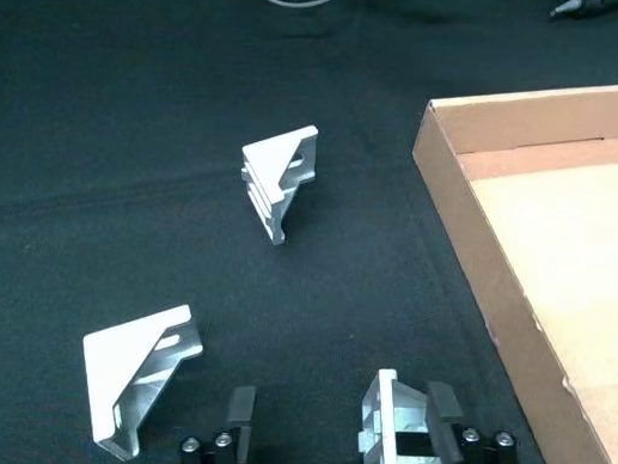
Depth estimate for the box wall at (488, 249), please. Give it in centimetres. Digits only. 21.4
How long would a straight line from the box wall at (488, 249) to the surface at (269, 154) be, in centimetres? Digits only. 11.1
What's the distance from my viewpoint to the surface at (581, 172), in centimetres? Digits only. 28.7
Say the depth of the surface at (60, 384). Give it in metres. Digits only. 0.193
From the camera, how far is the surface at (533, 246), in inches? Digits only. 9.9
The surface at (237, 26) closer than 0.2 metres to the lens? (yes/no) No.
